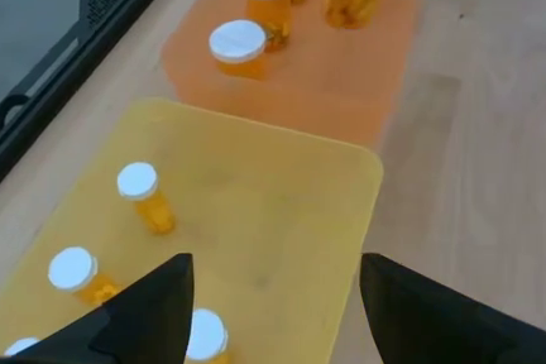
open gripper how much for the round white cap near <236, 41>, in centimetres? 4.3 centimetres
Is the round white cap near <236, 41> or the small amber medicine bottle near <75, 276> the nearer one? The small amber medicine bottle
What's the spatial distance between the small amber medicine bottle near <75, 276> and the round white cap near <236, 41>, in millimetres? 212 millimetres
